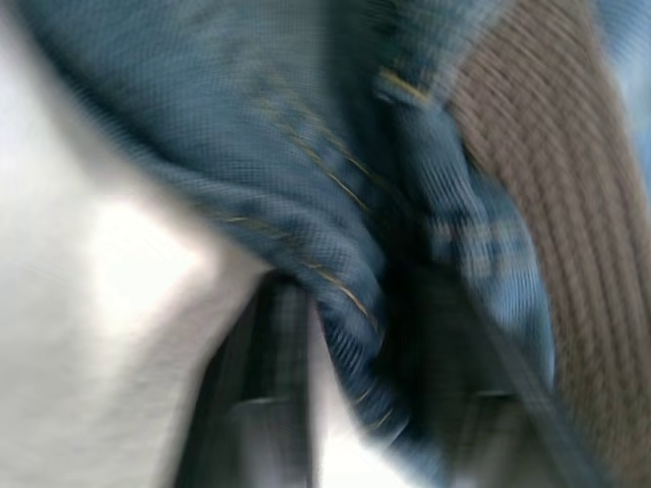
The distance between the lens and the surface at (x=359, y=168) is 9 centimeters.
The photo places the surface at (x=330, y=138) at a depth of 9 centimeters.
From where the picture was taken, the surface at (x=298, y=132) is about 9 centimeters away.
